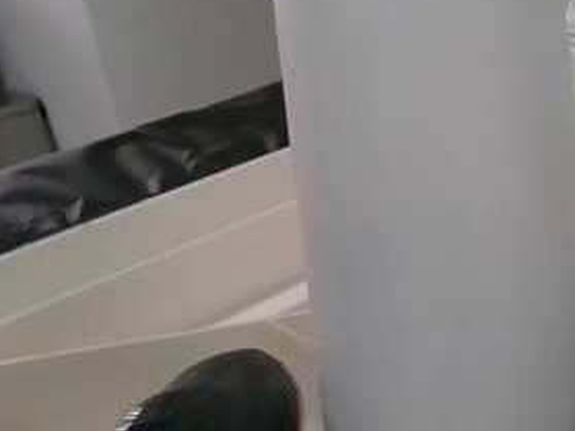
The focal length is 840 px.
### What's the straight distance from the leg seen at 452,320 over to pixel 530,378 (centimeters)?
1.0

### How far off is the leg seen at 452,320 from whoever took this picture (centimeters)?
8.5

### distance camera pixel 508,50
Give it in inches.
3.5

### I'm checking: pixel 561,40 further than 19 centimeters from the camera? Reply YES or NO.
NO.

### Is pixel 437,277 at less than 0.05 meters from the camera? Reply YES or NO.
NO.

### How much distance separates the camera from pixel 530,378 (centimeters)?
8.4

